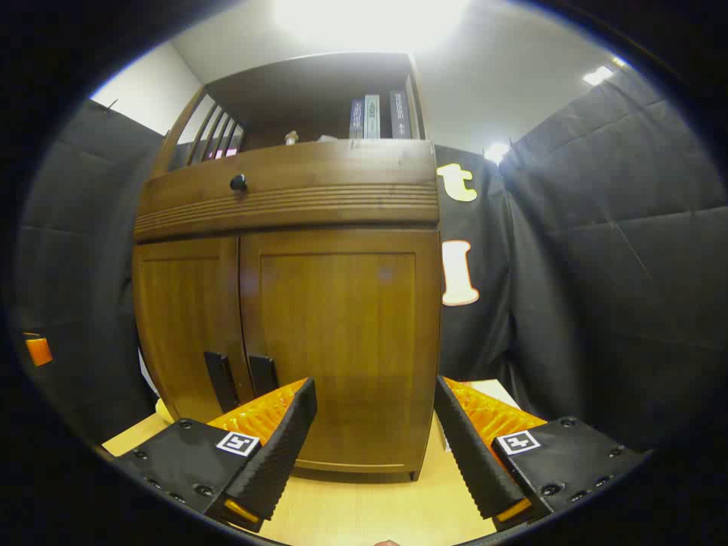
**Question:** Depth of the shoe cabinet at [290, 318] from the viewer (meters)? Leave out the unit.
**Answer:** 0.308

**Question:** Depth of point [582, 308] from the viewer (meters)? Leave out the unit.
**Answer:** 0.543

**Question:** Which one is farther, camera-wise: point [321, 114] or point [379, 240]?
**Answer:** point [321, 114]

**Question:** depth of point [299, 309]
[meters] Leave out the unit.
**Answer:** 0.307

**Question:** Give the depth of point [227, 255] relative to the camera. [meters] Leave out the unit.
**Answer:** 0.305

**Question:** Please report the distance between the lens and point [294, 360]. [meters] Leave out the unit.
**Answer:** 0.311

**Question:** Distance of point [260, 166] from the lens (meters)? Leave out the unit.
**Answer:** 0.295

